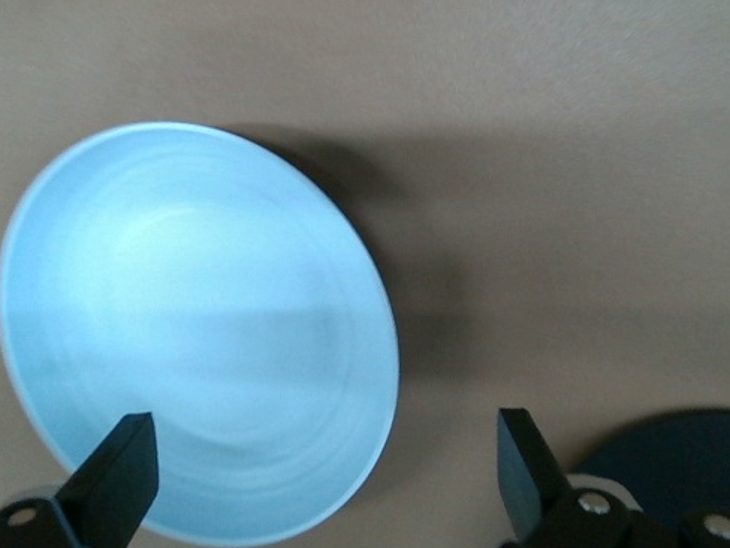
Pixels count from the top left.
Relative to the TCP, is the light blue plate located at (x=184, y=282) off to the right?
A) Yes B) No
B
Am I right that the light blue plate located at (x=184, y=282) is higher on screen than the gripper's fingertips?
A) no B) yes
B
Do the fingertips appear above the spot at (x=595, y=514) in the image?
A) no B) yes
B
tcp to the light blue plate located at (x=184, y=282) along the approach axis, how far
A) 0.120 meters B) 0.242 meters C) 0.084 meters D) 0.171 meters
A
